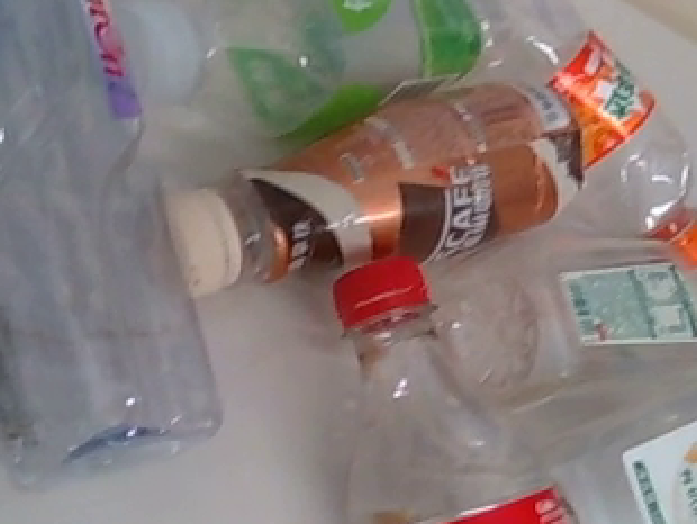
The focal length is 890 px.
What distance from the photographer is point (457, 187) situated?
0.294 metres

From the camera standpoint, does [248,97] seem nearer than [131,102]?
No

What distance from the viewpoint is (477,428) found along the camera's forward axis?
0.261m

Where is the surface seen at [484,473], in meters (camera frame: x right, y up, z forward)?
(0.038, -0.060, 0.251)

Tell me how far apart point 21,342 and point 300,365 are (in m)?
0.106

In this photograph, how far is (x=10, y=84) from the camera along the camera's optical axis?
0.222 metres

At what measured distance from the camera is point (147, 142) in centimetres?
29.5

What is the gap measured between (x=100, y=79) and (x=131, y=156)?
22mm

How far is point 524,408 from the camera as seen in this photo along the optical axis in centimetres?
28.9

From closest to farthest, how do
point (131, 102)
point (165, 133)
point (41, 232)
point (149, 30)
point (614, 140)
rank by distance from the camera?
1. point (41, 232)
2. point (131, 102)
3. point (149, 30)
4. point (165, 133)
5. point (614, 140)

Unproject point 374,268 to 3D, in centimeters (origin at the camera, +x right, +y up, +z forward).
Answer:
(0.8, -0.2, 27.8)

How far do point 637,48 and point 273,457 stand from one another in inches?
14.32

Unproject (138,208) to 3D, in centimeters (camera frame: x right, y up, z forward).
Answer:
(-5.4, 1.4, 22.7)

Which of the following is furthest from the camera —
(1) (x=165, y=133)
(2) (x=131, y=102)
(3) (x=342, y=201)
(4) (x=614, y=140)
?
(4) (x=614, y=140)

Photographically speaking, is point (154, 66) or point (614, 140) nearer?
point (154, 66)

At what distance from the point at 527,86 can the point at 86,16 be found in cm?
16.6

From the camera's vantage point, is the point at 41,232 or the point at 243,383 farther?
the point at 243,383

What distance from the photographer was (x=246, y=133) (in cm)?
31.5

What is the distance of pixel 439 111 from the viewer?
30.3 cm

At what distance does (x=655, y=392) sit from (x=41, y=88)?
0.751ft

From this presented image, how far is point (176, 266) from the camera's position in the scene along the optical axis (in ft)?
0.766

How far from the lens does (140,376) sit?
0.688ft

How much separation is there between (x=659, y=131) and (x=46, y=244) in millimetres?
271
